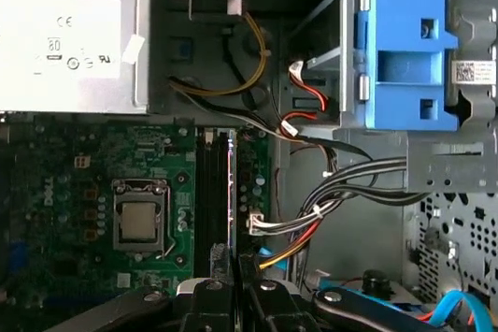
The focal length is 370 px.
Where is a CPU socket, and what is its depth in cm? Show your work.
Pixel: (140, 199)
Opposite edges: (141, 179), (141, 252)
Apparent span = 252 - 179 = 73 px
Physical span: about 6.6 cm
Distance = focal length * physical span / apparent span = 370 * 6.6 / 73 = 33.5 cm
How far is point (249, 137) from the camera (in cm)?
34.4
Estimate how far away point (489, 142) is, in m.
0.202
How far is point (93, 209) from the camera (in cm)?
33.2
